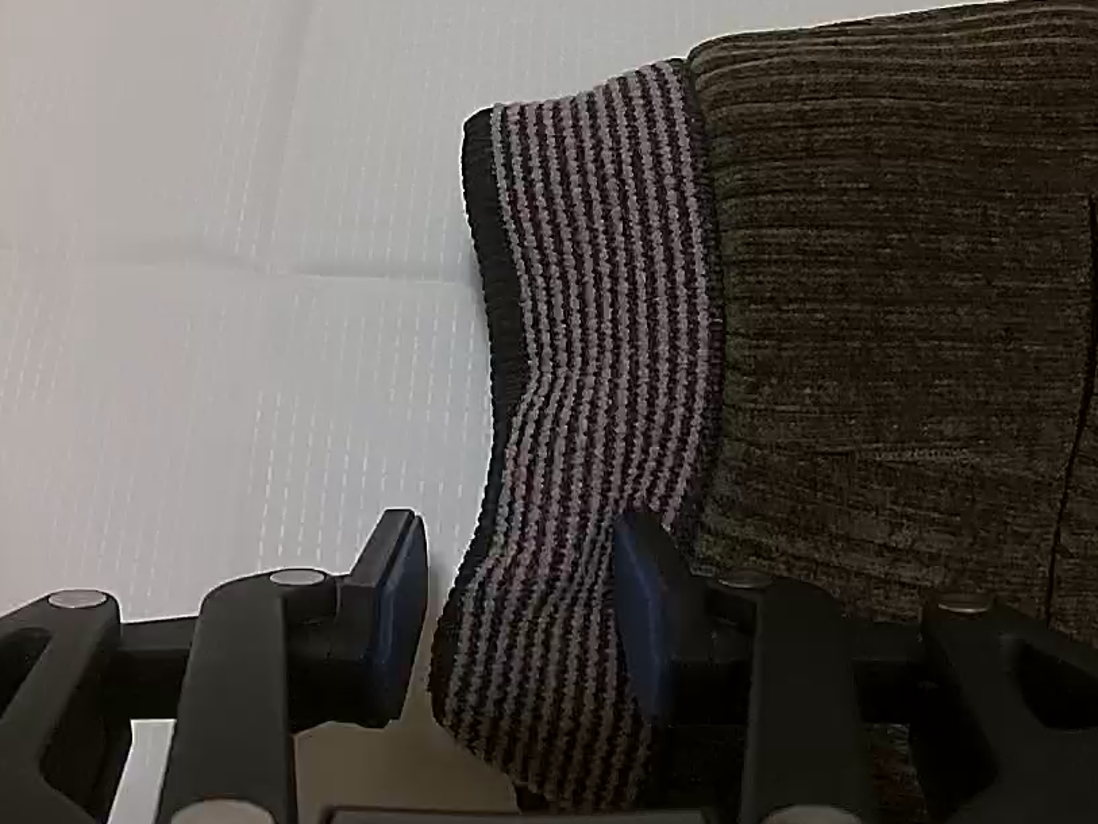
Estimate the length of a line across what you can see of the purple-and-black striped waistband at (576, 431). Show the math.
Real span ≈ 3.8 cm
Opposite edges: (495, 426), (717, 441)
Span in pixels = sqrt((717 - 495)^2 + (441 - 426)^2) = 223 px
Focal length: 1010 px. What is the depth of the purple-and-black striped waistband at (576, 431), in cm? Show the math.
Distance from the camera = focal length * real span / span in pixels = 1010 * 3.8 / 223 = 17.2 cm
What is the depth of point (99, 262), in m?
0.23
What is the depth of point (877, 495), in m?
0.17
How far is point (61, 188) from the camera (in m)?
0.24
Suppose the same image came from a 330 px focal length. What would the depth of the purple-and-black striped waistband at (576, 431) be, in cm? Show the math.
Distance from the camera = focal length * real span / span in pixels = 330 * 3.8 / 223 = 5.6 cm
